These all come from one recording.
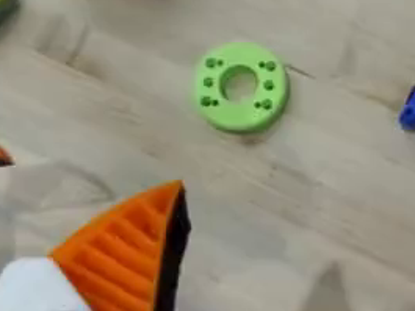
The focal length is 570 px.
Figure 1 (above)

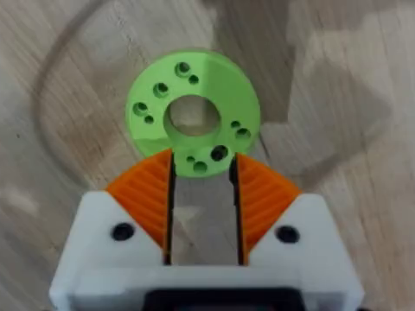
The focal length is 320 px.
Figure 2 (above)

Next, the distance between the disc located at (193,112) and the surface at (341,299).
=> approximately 0.14 m
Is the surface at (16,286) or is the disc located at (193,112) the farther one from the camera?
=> the surface at (16,286)
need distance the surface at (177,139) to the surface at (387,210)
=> approximately 0.18 m
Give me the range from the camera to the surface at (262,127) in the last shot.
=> approximately 0.23 m
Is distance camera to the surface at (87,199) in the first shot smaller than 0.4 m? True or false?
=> false
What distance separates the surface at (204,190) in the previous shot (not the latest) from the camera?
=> approximately 0.55 m
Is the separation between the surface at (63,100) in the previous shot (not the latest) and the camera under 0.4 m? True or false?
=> false
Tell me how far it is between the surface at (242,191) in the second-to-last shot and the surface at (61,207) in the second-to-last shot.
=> approximately 0.17 m
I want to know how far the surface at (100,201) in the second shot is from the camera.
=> approximately 0.16 m
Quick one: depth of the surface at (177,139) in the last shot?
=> approximately 0.22 m
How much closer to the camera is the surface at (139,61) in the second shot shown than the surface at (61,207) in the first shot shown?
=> 0.37 m
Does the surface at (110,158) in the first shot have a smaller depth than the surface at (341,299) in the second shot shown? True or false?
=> false
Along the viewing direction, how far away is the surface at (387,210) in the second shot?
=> approximately 0.26 m
